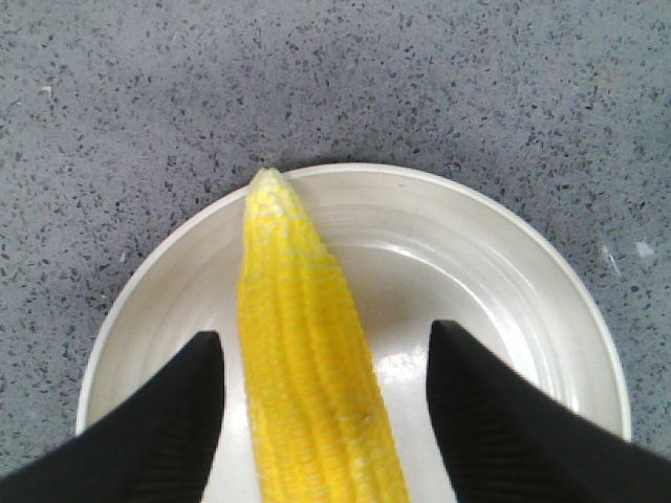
Question: left or right to line up w/ the plate @ x=427, y=250? Reply in plain English.
Answer: Looks like right.

Question: How much lateral travel brings the tool tip in line with the cob @ x=322, y=439? Reply in plain English.
Answer: Just about 0.1 cm left.

Question: Where along the depth axis is the plate @ x=427, y=250, counting from the camera? Reply in plain English.
Answer: Looks like 20.6 cm.

Question: Compute the up-down displacement of the cob @ x=322, y=439 from the gripper's pointing axis in the tool frame. Reply in plain English.
Answer: Around 3.8 cm down, I think.

Question: gripper pushed 3 cm where it points... still short of the cob @ x=322, y=439? Return a boolean.
Answer: false

